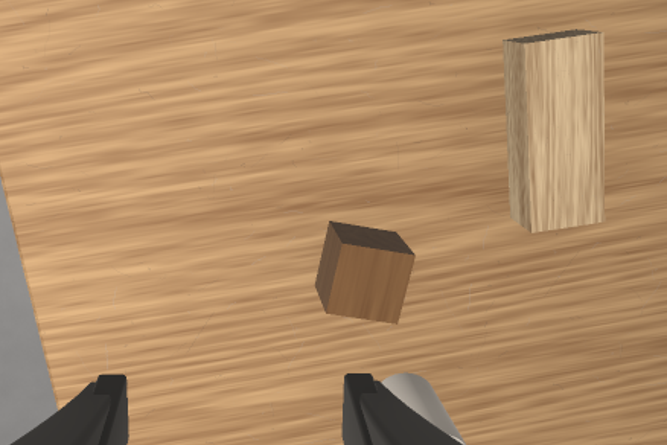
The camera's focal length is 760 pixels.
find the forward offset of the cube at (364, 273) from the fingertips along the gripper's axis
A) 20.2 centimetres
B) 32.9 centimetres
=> A) 20.2 centimetres
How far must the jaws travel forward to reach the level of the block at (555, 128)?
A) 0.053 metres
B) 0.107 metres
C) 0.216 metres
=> C) 0.216 metres
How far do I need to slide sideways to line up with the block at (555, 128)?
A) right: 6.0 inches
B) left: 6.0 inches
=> A) right: 6.0 inches
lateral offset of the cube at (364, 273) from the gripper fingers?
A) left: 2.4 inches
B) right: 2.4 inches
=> B) right: 2.4 inches
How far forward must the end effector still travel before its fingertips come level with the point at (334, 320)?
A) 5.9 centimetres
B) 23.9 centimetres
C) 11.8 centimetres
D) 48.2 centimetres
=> B) 23.9 centimetres
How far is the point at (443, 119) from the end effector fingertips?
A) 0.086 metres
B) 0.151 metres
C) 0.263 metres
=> C) 0.263 metres
